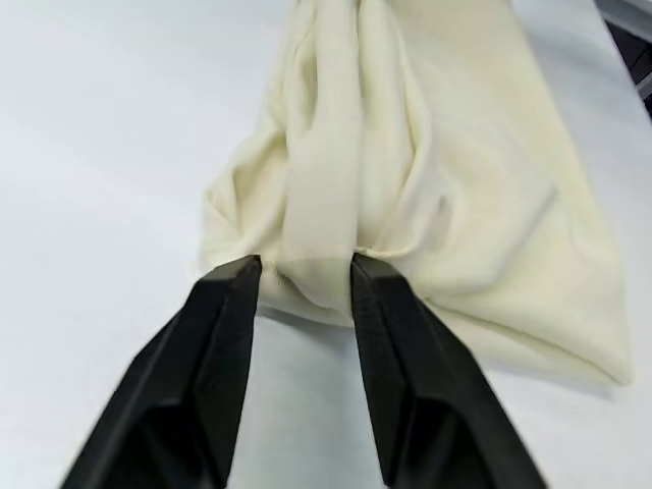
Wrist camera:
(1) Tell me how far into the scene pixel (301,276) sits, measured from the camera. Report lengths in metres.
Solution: 0.089
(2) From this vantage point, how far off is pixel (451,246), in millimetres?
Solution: 110
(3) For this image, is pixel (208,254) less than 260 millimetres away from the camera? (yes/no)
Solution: yes
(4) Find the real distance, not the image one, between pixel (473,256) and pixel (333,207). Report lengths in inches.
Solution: 2.2
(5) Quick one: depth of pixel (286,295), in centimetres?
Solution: 10.1
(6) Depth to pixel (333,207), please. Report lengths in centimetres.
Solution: 8.9
